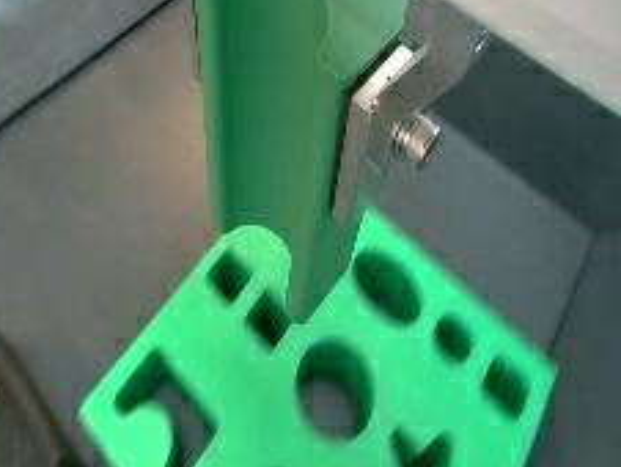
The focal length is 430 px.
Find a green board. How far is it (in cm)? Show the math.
Position in the image: (441, 391)
Edge pixels: (100, 384), (550, 384)
Span in the image = 550 − 100 = 450 px
Actual span ≈ 30.2 cm
Depth = focal length × actual span ÷ span in the image = 430 × 30.2 ÷ 450 = 28.9 cm
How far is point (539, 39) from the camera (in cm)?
6.7
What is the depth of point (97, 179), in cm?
41.5
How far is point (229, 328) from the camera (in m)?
0.300
